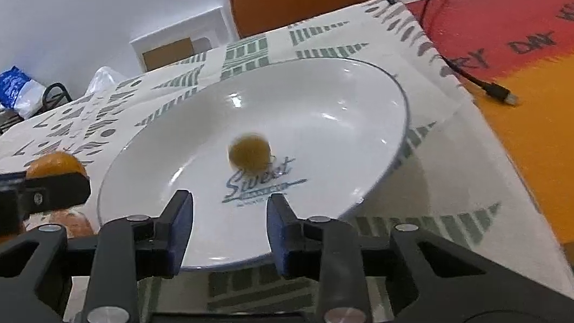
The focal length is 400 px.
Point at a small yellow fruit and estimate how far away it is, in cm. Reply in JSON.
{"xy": [250, 151], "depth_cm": 26.7}
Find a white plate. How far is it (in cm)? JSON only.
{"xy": [334, 119], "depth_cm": 27.6}
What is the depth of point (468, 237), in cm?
16.0
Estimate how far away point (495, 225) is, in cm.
15.3
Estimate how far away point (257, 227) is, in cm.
22.5
